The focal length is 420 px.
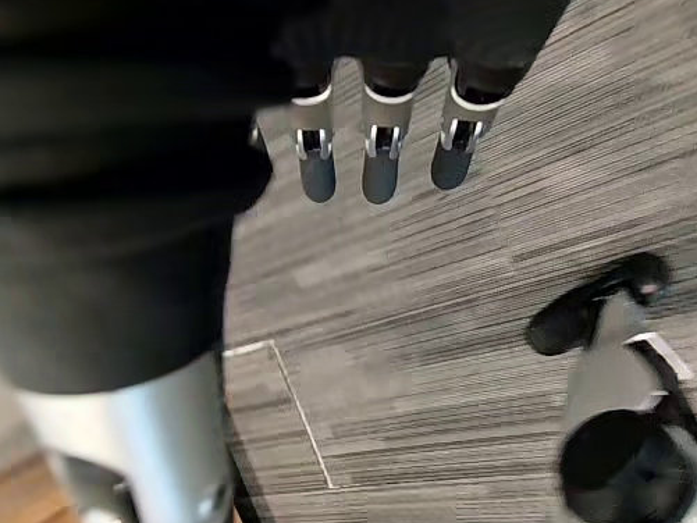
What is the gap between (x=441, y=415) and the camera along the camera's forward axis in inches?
27.80

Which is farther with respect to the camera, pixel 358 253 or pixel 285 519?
pixel 285 519

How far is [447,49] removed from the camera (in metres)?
0.077

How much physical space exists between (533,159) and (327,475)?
0.699m

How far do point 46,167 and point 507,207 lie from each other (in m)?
0.622

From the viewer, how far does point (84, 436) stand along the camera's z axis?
0.063 m

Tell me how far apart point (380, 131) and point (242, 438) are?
91.7 cm

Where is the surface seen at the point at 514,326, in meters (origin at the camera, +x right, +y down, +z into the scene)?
(0.252, 0.099, 0.629)

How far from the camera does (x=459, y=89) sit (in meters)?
0.125

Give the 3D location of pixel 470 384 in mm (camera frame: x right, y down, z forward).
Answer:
(202, 203, 674)

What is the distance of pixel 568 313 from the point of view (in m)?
0.567

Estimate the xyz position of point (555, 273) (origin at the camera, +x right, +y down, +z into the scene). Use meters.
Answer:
(0.295, 0.017, 0.593)

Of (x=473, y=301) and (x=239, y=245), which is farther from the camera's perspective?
(x=239, y=245)

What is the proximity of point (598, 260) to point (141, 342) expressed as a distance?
629 mm

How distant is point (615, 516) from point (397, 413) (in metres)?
0.518

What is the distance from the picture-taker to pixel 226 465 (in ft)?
0.263

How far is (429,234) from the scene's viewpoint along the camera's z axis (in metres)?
0.661

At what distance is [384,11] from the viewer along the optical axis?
0.223 feet

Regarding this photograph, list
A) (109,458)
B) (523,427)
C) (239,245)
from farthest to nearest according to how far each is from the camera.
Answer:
(239,245) > (523,427) > (109,458)

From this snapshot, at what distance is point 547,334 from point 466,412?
201 mm

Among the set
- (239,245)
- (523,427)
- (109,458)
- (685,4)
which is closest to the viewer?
(109,458)

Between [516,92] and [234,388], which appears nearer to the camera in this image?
[516,92]

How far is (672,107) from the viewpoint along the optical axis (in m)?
0.513
